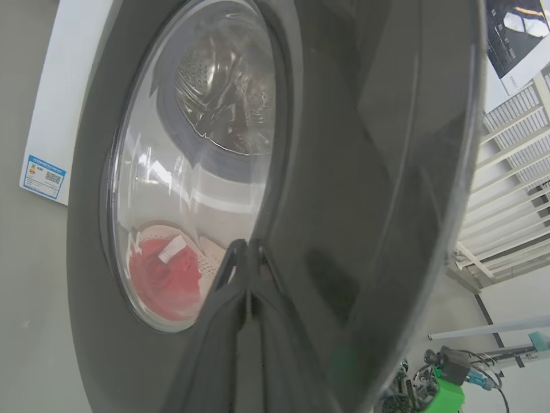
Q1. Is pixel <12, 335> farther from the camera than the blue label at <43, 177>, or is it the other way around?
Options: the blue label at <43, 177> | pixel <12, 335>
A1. the blue label at <43, 177>

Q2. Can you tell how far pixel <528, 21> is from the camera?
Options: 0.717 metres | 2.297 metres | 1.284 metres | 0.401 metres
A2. 0.401 metres

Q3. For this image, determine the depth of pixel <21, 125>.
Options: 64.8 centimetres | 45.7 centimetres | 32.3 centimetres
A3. 64.8 centimetres

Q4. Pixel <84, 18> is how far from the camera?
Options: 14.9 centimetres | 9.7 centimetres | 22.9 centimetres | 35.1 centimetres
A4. 35.1 centimetres

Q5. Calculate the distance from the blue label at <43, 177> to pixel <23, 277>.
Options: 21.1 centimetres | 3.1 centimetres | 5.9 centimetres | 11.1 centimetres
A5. 21.1 centimetres

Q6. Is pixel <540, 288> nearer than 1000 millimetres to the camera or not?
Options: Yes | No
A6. No

